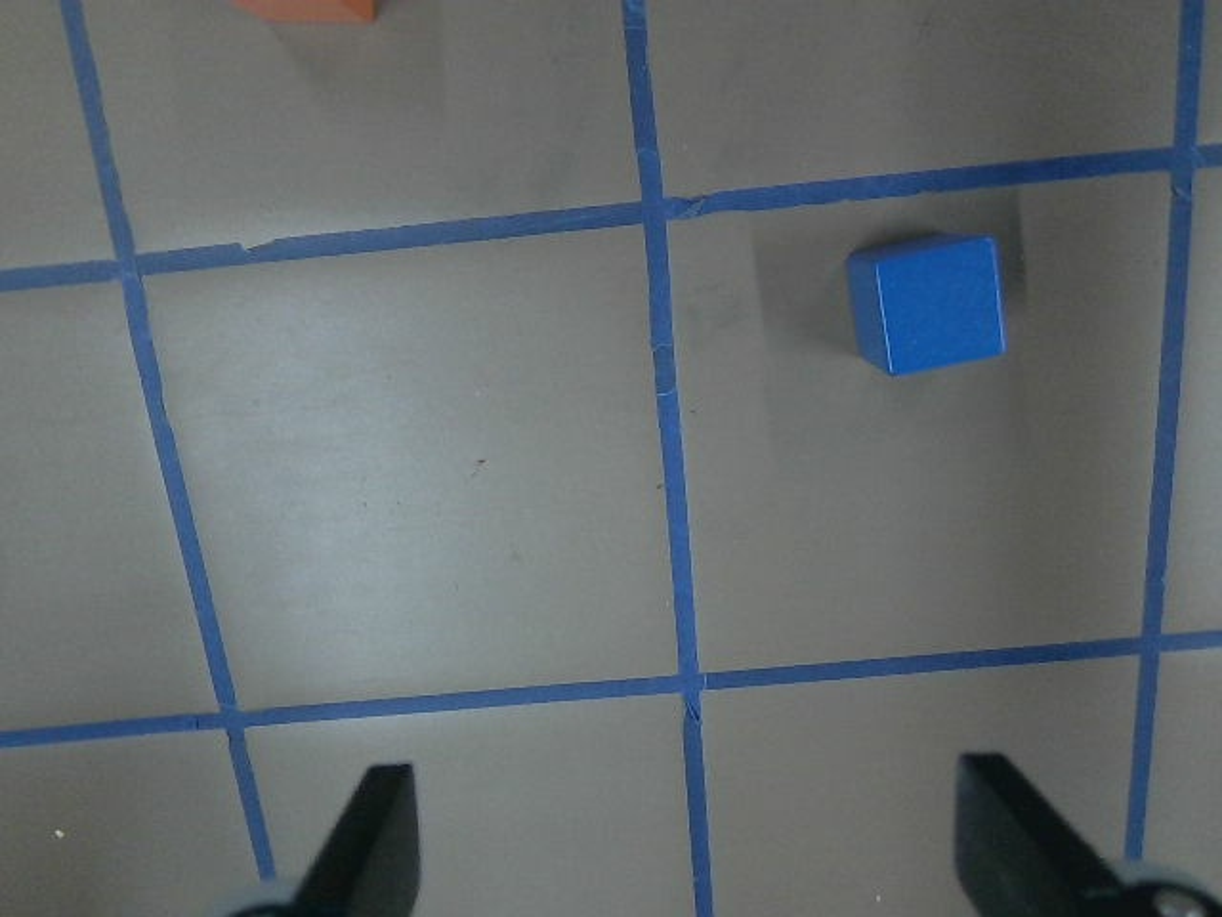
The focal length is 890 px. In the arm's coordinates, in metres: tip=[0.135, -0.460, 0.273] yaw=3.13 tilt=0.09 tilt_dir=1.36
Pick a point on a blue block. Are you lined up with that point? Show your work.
Blue block: pixel (927, 295)
Going straight down, the gripper lands at: (650, 462)
Gap right in the image ≈ 0.112 m
Gap up in the image ≈ 0.079 m
Image right, in the arm's axes = (cos(yaw), sin(yaw)) = (cos(3.13), sin(3.13)) = (-1.000, 0.012)
Image up, in the arm's axes = (-sin(yaw), cos(yaw)) = (-0.012, -1.000)
Move = gap right · image right + gap up · image up = 0.112 · (-1.000, 0.012) + 0.079 · (-0.012, -1.000) = (-0.113, -0.078) m
New position = tip + move = (0.135, -0.460) + (-0.113, -0.078) = (0.022, -0.538) m
Distance to move = √((-0.113)² + (-0.078)²) = 0.137 m
Lined up (within 0.02 m)? 0.137 ≥ 0.02, so no
